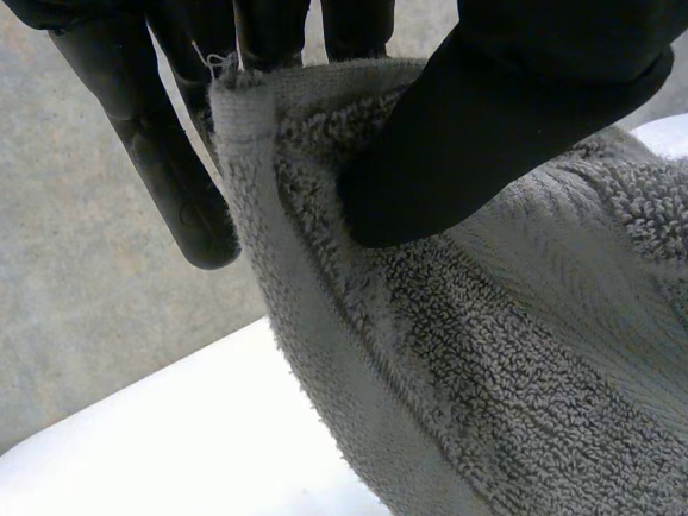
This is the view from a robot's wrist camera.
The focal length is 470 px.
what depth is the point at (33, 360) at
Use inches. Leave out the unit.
22.6
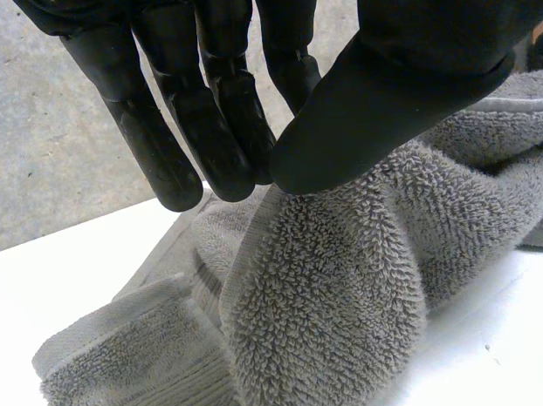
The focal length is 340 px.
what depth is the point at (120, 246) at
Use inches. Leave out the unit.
18.3
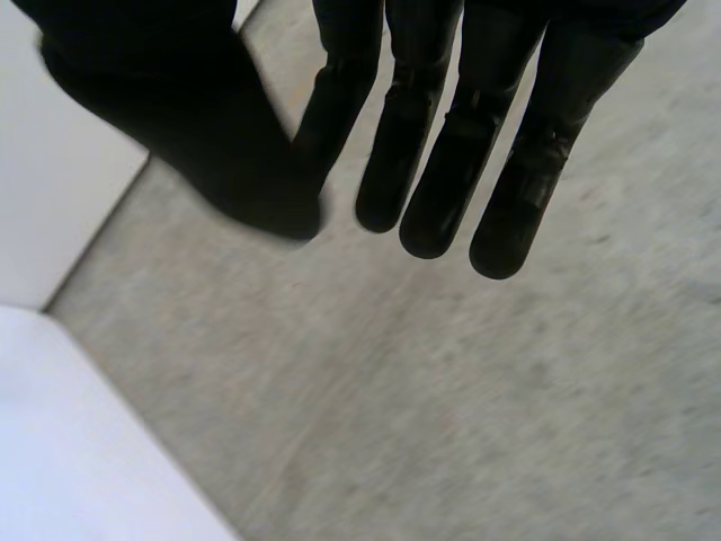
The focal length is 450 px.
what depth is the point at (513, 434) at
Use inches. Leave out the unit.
19.8
